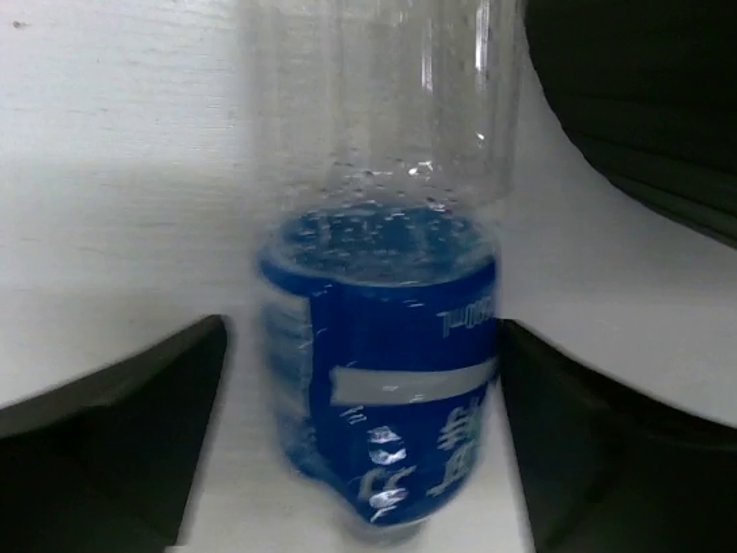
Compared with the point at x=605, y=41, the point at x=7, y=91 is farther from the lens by 0.024 metres.
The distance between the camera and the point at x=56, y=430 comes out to 0.073 metres.
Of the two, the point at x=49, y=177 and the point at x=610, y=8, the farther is the point at x=49, y=177.
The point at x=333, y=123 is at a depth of 0.155 metres.
